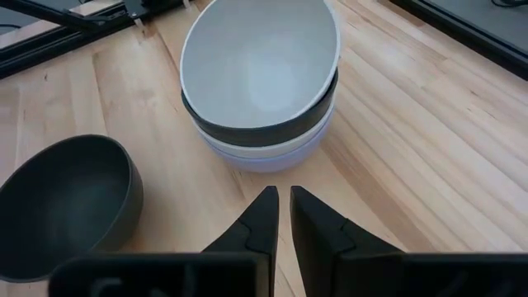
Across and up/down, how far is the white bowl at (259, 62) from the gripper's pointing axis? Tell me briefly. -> Move 1.4 cm left and 4.3 cm up.
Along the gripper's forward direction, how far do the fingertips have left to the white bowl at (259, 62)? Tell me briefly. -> Roughly 20.8 cm ahead of the tips.
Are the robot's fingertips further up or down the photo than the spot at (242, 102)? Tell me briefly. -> The robot's fingertips are further down in the photo.
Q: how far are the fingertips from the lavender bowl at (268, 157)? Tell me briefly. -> The gap is 13.2 cm.
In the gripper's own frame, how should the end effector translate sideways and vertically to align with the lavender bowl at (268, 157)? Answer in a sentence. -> It's 0.5 cm left and 3.4 cm down in the gripper's frame.
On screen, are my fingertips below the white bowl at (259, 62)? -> Yes.
